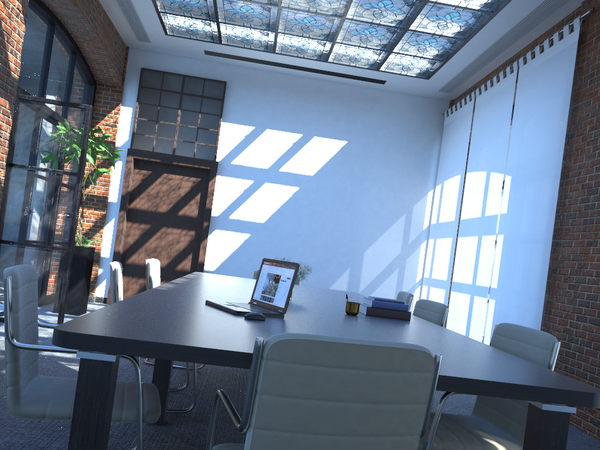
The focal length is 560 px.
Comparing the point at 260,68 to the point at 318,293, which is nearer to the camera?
the point at 318,293

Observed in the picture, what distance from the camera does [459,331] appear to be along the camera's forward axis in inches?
285

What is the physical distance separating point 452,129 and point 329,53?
2288mm

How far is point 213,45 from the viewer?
8.26 m

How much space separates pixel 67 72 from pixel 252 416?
24.3 feet

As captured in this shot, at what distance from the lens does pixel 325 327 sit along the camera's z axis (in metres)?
2.60

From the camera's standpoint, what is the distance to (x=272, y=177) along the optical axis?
900 cm

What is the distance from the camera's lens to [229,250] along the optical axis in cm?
889

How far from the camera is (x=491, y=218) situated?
268 inches

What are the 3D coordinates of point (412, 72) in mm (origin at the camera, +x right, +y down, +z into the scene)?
(1648, -2225, 8300)

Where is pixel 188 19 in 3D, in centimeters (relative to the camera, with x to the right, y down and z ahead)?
(-145, -269, 749)

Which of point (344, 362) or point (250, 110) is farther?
point (250, 110)

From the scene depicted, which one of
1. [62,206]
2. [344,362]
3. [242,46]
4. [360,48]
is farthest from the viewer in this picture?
[242,46]

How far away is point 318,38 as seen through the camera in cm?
752

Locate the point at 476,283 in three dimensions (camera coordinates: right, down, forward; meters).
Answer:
(2.21, 0.73, 6.93)

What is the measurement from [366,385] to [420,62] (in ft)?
23.1

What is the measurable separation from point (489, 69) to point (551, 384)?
6653 mm

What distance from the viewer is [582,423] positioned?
4.56 meters

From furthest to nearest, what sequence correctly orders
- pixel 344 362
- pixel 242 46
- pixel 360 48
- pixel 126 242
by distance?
pixel 126 242 → pixel 242 46 → pixel 360 48 → pixel 344 362

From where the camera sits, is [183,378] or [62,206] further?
[62,206]

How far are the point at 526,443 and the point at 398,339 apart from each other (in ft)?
2.36

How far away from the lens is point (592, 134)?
5081 mm

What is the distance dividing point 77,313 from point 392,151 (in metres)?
5.36
